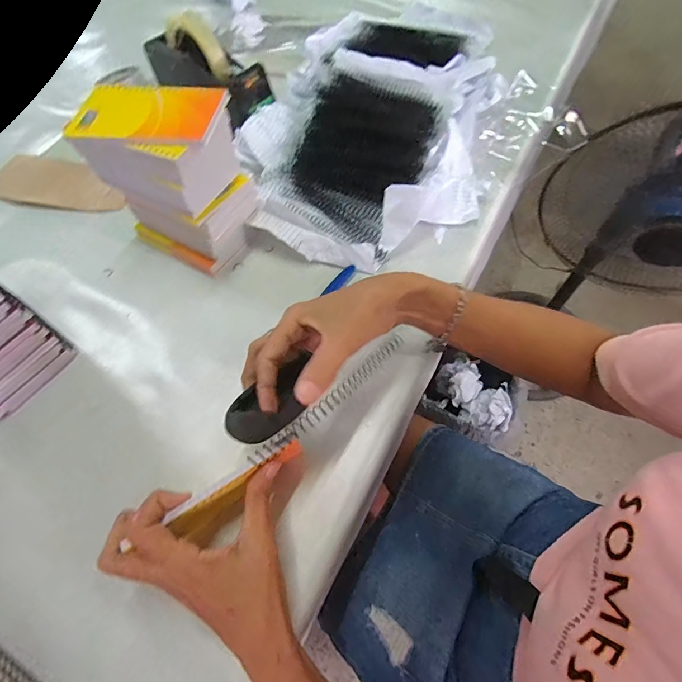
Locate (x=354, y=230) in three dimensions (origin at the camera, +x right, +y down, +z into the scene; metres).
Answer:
(0.016, -0.132, 0.468)

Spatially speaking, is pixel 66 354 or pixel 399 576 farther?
pixel 399 576

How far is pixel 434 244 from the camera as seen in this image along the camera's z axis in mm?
463

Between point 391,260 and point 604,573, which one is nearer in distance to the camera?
point 604,573

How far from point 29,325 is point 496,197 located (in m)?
0.53

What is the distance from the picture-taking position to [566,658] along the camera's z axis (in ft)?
0.78

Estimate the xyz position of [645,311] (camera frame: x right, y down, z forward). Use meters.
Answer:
(0.613, -0.059, 0.790)

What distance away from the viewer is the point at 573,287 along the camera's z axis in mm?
825

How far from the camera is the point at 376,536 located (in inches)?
20.36

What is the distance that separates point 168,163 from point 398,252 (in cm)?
24.7

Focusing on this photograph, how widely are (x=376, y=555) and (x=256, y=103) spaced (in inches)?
24.20

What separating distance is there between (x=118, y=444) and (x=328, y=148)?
42.5cm

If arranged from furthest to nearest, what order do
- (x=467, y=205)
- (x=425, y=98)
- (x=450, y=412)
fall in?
(x=450, y=412), (x=425, y=98), (x=467, y=205)

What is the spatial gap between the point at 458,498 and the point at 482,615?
0.423ft

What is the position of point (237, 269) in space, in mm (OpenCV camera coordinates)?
(-120, -83, 457)

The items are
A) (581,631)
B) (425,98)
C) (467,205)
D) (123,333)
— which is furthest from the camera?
(425,98)

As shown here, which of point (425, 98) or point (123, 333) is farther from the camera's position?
point (425, 98)

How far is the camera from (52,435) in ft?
1.24

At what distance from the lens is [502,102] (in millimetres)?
547

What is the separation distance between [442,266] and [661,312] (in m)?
0.61

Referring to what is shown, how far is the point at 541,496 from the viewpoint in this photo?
0.46 metres

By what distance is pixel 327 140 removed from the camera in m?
0.52

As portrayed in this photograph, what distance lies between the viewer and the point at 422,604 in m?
0.42
